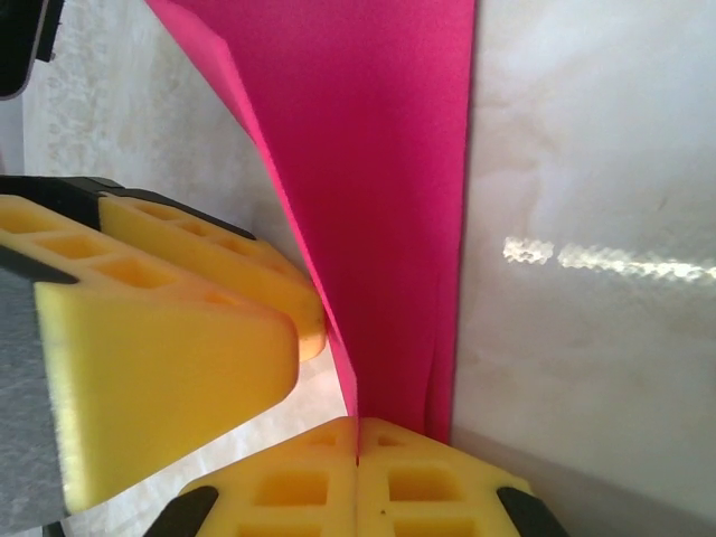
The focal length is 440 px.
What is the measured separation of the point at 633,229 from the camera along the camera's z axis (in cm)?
6.0

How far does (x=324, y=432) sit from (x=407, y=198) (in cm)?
4.7

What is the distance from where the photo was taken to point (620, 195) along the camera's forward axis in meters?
0.062

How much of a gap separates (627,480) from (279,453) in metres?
0.053

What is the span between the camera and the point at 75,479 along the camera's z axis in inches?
2.22

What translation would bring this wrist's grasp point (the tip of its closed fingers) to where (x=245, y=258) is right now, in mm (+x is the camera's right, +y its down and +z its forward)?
(-26, -39, 7)

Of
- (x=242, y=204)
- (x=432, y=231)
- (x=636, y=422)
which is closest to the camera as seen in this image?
(x=636, y=422)

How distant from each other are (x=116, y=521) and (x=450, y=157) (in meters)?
0.298

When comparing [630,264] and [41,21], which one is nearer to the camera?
[630,264]

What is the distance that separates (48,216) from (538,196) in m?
0.086

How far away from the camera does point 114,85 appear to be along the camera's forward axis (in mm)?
232

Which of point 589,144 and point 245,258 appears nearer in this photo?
point 589,144

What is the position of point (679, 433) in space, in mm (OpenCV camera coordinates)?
(42, 21, 57)

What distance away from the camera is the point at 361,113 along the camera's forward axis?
85 mm

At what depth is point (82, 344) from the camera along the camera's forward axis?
0.059m

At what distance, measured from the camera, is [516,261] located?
0.073 m

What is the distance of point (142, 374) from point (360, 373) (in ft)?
0.129

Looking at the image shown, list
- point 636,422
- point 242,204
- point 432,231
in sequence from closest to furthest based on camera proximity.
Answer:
point 636,422 → point 432,231 → point 242,204

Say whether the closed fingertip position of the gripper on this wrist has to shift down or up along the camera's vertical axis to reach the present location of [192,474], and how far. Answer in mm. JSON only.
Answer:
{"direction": "down", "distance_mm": 46}

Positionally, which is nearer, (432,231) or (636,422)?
(636,422)

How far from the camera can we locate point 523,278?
0.072 meters

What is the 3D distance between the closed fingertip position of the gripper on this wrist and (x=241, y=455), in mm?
68

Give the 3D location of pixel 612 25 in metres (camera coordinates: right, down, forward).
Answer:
(0.036, -0.035, 0.062)

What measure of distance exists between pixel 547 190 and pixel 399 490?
54 millimetres

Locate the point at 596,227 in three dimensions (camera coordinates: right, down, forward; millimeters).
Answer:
(35, -7, 64)

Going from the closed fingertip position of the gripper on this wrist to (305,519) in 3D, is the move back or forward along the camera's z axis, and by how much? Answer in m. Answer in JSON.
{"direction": "back", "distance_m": 0.036}

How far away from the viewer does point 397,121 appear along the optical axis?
0.083 m
